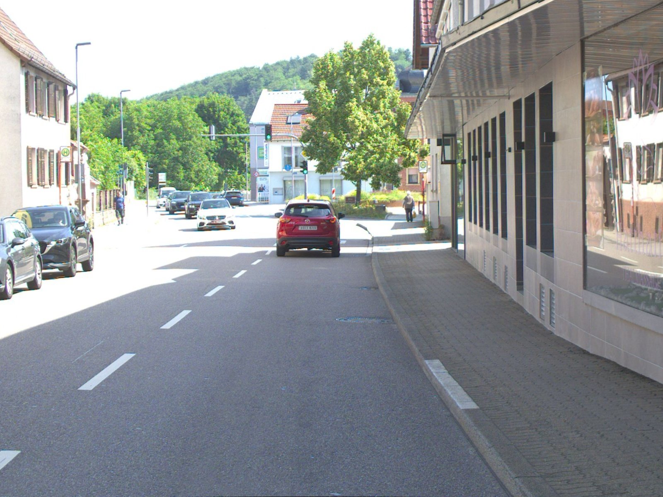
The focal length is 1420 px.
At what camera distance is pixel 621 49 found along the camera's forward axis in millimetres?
13206

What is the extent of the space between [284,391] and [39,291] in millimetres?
14784

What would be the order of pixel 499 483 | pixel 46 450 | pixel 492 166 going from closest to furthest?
pixel 499 483, pixel 46 450, pixel 492 166

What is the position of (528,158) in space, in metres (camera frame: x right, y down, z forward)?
(2.84, -1.30, 20.60)

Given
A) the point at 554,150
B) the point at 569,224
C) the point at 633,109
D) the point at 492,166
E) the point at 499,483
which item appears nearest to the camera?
the point at 499,483

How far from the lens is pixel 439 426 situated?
34.1ft

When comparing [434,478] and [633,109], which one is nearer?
[434,478]

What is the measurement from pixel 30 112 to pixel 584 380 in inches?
1584

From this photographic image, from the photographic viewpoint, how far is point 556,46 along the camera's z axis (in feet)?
43.5

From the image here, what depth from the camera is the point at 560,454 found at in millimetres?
8487

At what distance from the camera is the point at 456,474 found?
849cm

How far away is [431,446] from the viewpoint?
946 cm

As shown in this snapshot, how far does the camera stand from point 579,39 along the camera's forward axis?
507 inches

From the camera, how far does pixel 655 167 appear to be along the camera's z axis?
13.0 m

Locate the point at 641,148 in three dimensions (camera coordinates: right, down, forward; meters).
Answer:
(2.88, -0.92, 13.25)

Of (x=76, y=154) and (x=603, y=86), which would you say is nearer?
(x=603, y=86)

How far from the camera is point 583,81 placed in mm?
13704

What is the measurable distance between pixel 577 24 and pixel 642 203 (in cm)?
290

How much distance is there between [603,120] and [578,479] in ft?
21.6

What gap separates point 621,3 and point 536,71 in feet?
21.1

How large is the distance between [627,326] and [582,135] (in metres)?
2.45

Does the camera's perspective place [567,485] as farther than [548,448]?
No

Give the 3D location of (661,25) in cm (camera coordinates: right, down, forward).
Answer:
(270, -181, 1165)
